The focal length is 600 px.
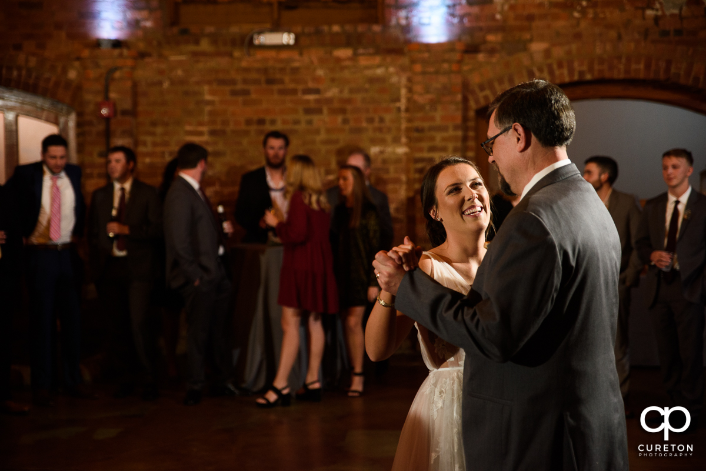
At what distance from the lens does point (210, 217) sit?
4.52 metres

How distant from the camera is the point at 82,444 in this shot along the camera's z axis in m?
3.56

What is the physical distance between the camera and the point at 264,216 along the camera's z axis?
4688 millimetres

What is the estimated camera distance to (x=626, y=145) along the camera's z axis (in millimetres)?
7832

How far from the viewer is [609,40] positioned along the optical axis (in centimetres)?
555

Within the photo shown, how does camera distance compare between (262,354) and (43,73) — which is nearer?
(262,354)

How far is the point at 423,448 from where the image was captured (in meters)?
1.85

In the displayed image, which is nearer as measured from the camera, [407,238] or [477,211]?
[407,238]

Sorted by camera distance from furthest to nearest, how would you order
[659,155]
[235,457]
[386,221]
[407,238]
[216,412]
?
[659,155] → [386,221] → [216,412] → [235,457] → [407,238]

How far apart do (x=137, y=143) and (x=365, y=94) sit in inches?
88.2

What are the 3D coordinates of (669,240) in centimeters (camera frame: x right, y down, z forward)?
(213, 4, 405)

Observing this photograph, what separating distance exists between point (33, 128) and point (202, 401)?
130 inches

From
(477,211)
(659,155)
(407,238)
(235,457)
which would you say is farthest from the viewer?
(659,155)

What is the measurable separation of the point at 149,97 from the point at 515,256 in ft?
17.3

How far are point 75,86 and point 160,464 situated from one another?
401 centimetres

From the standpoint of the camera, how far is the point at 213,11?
5848mm

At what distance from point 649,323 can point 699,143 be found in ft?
11.5

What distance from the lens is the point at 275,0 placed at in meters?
5.79

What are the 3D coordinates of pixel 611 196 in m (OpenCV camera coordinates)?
(1.90, -0.29, 4.42)

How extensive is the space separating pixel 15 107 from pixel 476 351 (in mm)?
5892

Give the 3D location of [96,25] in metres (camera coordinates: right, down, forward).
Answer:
(-2.45, -2.01, 5.77)

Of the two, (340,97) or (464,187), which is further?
(340,97)

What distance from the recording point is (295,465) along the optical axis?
10.7 feet
